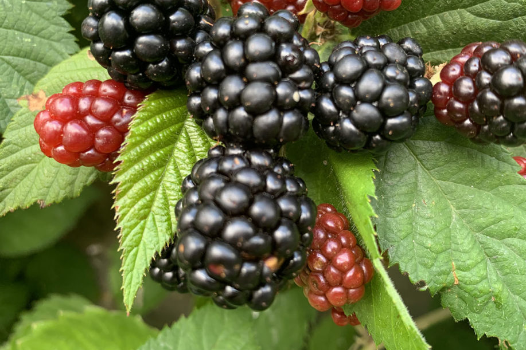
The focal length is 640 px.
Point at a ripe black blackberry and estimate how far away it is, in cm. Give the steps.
Pixel: (242, 227)
Edge pixels: (232, 307), (252, 150)
Size in pixels = √((252 - 232)² + (307 - 150)²) = 158 px
Real size ≈ 2.3 cm
Distance from the camera = focal length · real size / size in pixels = 640 · 2.3 / 158 = 9.3 cm
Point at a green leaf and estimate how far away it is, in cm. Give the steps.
Pixel: (154, 181)
Edge pixels: (127, 307), (175, 91)
Size in pixels = √((175 - 127)² + (307 - 91)²) = 221 px
Real size ≈ 3.7 cm
Distance from the camera = focal length · real size / size in pixels = 640 · 3.7 / 221 = 10.7 cm
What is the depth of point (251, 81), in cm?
9.5
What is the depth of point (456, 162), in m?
0.118
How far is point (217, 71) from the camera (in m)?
0.096
